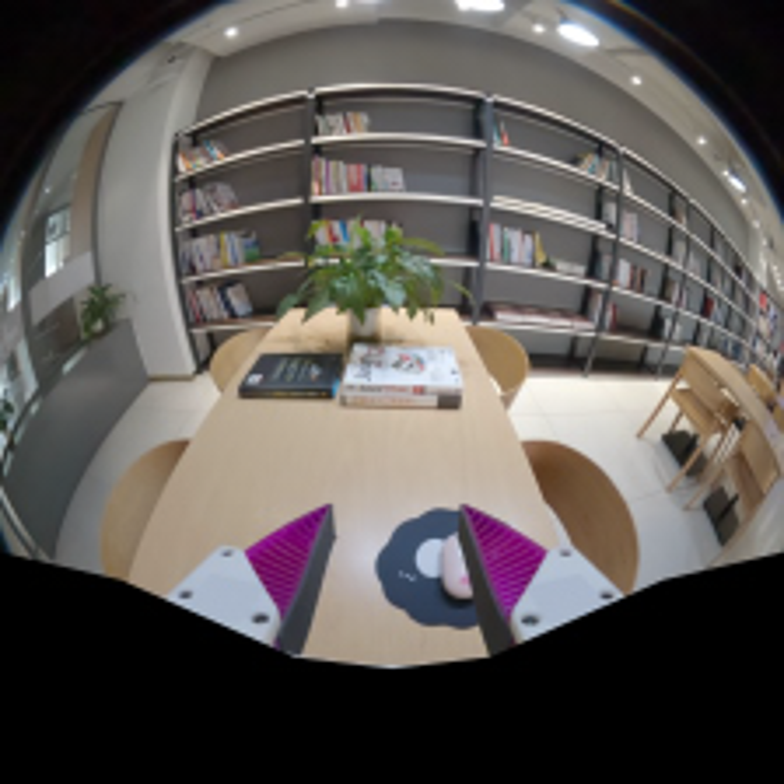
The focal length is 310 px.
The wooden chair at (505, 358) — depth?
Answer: 104.6cm
